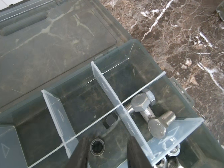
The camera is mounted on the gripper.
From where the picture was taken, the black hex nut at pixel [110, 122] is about 0.16 m away.
